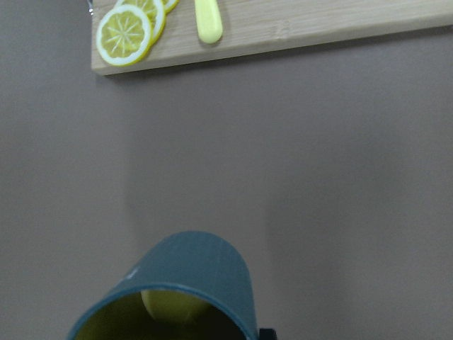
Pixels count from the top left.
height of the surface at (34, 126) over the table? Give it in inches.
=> Its height is 0.0 inches.
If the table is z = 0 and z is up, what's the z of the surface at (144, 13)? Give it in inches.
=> Its height is 1.1 inches.
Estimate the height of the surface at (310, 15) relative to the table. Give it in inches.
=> It's 0.6 inches up.
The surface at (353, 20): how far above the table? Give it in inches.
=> Its height is 0.6 inches.
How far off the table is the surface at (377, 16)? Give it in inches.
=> It's 0.6 inches up.
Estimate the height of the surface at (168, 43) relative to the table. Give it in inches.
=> Its height is 0.7 inches.
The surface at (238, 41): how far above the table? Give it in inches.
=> Its height is 0.7 inches.
